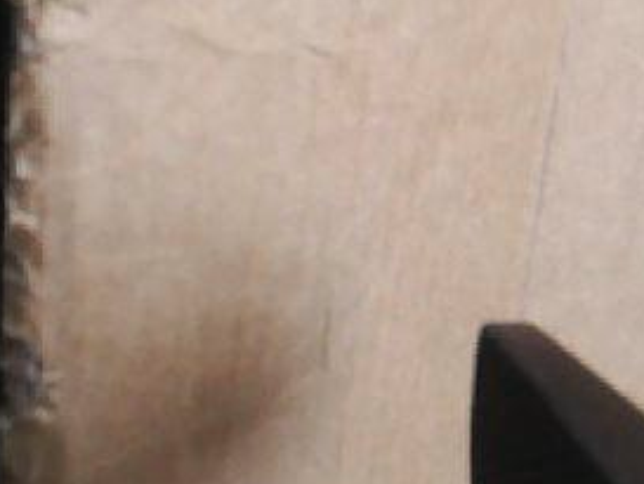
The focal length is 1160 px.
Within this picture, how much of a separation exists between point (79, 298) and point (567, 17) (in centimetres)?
9.2

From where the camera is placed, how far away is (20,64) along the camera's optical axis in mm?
111

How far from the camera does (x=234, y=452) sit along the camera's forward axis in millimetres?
148

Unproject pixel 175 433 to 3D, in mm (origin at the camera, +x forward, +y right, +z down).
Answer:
(138, -17, 22)

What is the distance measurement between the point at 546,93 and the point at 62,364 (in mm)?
89

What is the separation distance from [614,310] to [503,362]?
106mm

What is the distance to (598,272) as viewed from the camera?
8.04 inches

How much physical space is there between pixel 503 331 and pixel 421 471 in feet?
0.23

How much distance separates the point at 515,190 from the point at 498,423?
0.07m

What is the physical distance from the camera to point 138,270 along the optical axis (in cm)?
12.6

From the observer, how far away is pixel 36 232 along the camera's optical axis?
117 mm

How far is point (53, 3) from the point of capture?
0.360 feet

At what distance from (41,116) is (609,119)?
10.9 cm

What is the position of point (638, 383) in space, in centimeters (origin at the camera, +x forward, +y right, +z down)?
(22.4, 5.6, 2.5)

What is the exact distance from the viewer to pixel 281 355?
0.15m

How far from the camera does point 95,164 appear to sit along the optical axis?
0.12 meters

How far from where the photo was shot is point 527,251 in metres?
0.19

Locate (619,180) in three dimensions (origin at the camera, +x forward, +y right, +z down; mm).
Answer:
(200, 49, -11)
